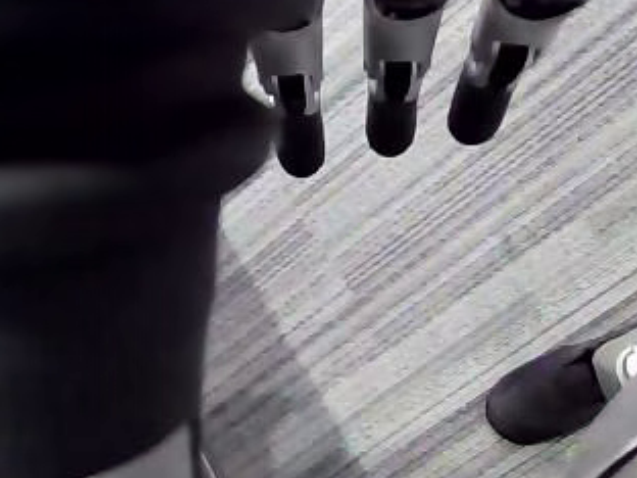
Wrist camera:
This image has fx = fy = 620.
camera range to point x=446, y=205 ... 68.4 centimeters
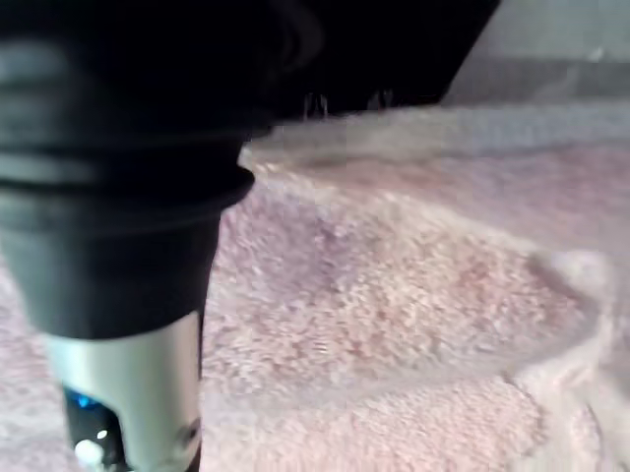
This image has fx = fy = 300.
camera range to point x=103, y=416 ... 8.0 centimeters
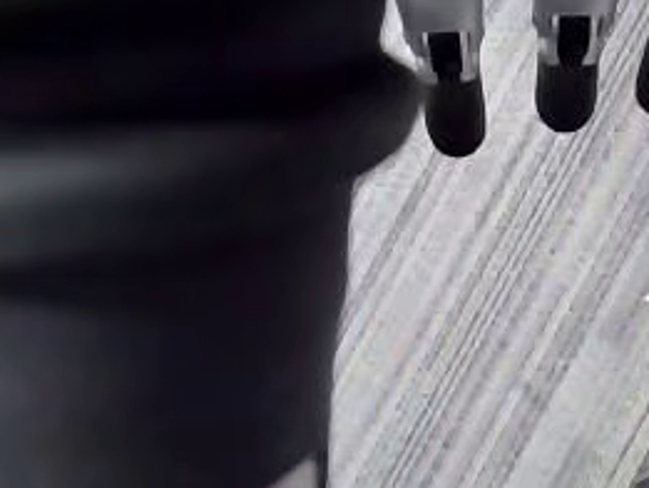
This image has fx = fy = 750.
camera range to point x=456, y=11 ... 14.4 centimeters
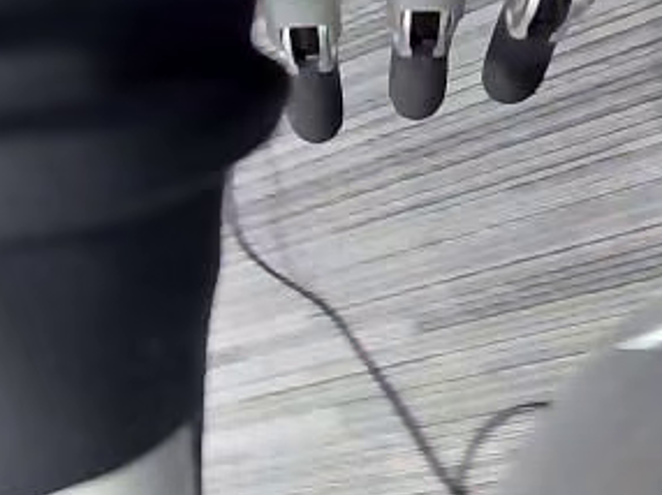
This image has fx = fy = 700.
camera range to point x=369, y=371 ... 77.2 centimeters
